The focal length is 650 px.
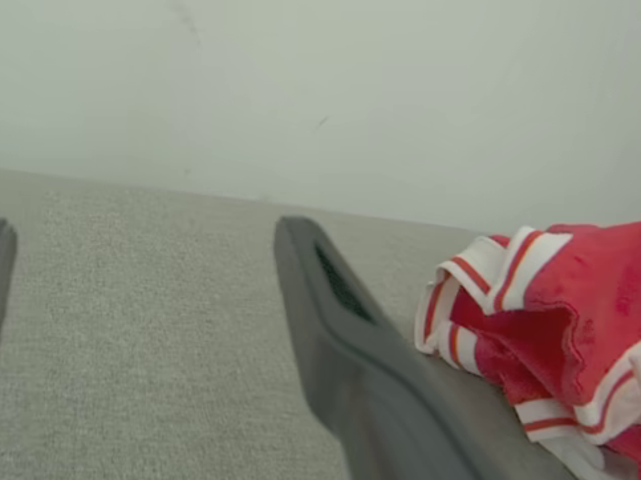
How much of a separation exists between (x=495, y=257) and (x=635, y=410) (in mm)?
69

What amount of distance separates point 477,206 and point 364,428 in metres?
0.721

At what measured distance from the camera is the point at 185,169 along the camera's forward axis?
633mm

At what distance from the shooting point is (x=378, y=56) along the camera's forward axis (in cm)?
64.4

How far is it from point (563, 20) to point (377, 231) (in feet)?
1.161

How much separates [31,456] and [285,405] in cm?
10.5

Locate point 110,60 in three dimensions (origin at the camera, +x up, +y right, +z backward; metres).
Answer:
(0.161, -0.181, -0.550)

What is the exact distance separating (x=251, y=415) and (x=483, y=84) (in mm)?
523

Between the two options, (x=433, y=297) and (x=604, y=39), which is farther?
(x=604, y=39)

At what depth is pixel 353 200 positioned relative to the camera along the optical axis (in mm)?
721

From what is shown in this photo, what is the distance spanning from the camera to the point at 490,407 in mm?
323

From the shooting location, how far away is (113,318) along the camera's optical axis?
0.921 ft

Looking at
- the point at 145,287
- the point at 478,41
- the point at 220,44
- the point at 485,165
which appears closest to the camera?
the point at 145,287

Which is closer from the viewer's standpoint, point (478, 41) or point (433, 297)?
point (433, 297)

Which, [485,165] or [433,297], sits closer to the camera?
[433,297]

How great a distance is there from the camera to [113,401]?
24.1cm

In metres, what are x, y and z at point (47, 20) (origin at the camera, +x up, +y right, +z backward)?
(0.189, -0.227, -0.510)

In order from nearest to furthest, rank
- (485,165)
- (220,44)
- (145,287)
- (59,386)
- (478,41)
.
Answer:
(59,386), (145,287), (220,44), (478,41), (485,165)

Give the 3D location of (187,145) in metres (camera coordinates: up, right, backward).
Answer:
(0.091, -0.124, -0.620)

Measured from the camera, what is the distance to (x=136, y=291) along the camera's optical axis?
0.305 m

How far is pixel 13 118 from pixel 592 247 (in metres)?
0.467

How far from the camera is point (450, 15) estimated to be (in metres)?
0.648

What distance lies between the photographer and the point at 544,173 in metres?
0.786
